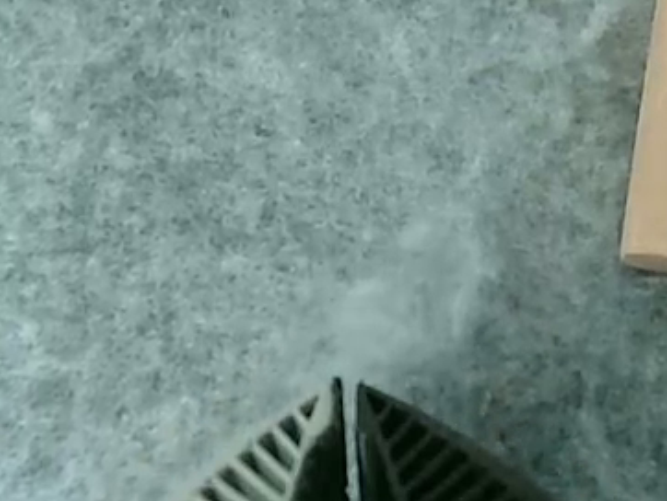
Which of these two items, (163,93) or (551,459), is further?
(163,93)

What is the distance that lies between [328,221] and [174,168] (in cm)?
3.3

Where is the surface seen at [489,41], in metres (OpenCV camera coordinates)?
(0.032, -0.043, 0.170)

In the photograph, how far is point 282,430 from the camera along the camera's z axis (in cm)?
11.8

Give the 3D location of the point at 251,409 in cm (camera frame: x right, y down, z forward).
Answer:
(-1.5, 2.9, 15.5)

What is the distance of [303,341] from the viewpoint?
15.7cm

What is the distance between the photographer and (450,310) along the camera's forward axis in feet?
0.508

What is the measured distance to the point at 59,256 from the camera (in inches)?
6.64

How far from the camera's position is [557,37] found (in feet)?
0.552

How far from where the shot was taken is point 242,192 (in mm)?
168

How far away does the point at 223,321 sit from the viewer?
160mm

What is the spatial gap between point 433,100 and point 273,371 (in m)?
0.062

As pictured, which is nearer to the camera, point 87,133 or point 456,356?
point 456,356

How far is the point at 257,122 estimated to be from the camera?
0.171 metres

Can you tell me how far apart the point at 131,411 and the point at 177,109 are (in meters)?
0.061

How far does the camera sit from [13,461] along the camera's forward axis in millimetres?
158

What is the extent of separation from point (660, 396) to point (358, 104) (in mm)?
82

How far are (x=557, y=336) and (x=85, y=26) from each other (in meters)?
0.115

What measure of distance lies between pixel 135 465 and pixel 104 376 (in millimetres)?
18

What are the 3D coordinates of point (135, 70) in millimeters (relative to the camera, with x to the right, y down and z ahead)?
(-40, -36, 178)
